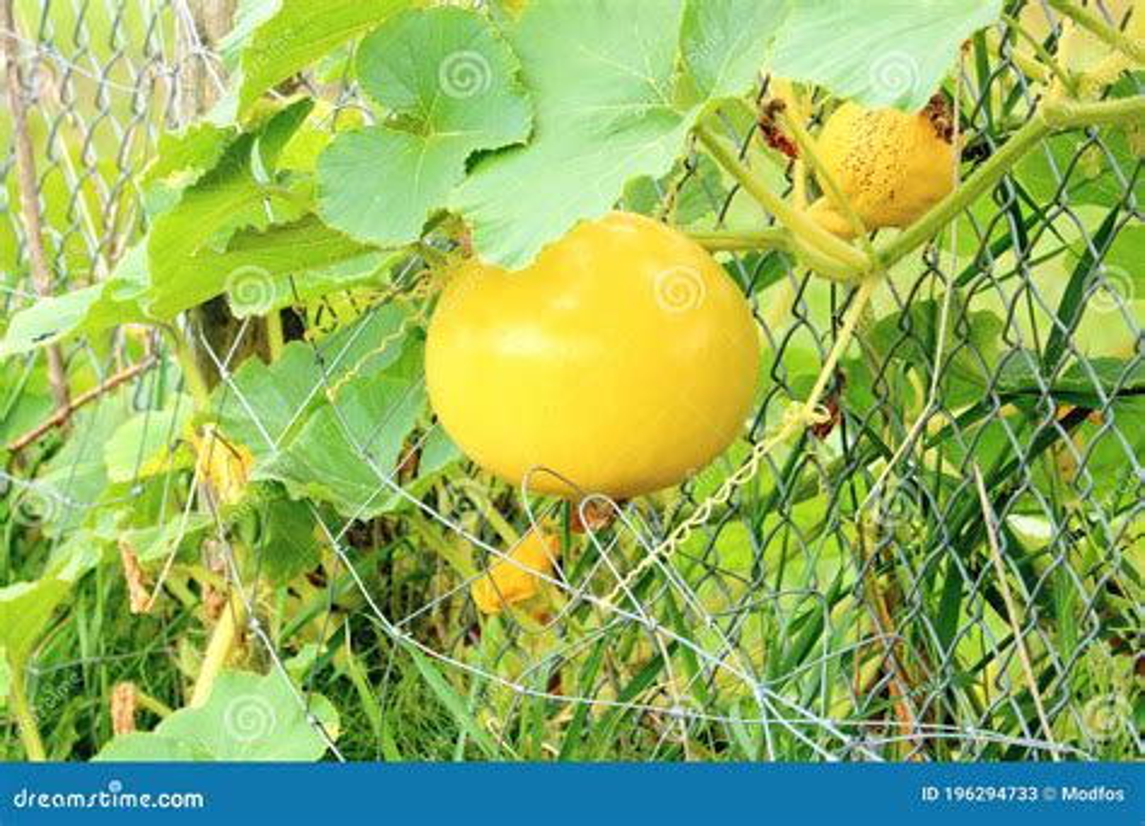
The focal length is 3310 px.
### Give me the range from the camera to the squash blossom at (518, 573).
About 86.9 inches.

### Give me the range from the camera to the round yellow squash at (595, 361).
About 73.5 inches.

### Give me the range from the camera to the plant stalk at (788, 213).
About 75.0 inches.

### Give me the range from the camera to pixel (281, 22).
About 73.4 inches.

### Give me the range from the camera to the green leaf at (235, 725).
About 83.7 inches.

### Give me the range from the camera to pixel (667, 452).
About 74.7 inches.

